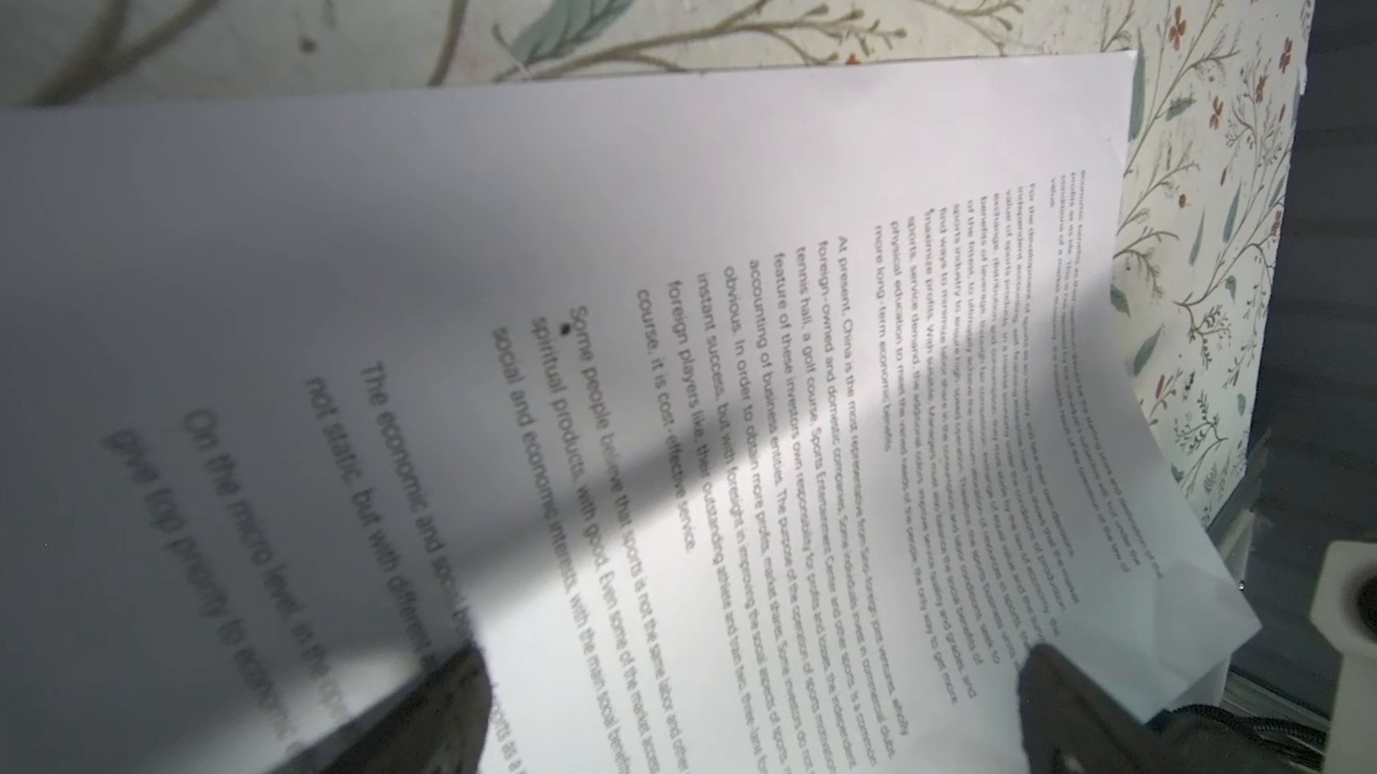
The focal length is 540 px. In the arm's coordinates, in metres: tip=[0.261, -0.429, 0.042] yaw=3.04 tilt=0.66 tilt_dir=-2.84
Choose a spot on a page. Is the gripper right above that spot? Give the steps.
Page: pixel (631, 379)
Going straight down, the gripper lands at: (667, 594)
Offset right in the picture ≈ -0.007 m
Offset up in the picture ≈ 0.046 m
Picture right, in the arm's axes = (cos(yaw), sin(yaw)) = (cos(3.04), sin(3.04)) = (-0.995, 0.101)
Picture up, in the arm's axes = (-sin(yaw), cos(yaw)) = (-0.101, -0.995)
Move = offset right × picture right + offset up × picture up = -0.007 × (-0.995, 0.101) + 0.046 × (-0.101, -0.995) = (0.002, -0.046) m
New position = tip + move = (0.261, -0.429) + (0.002, -0.046) = (0.263, -0.475) m
Distance to move = √(0.002² + (-0.046)²) = 0.046 m
Lined up (within 0.02 m)? 0.046 ≥ 0.02, so no
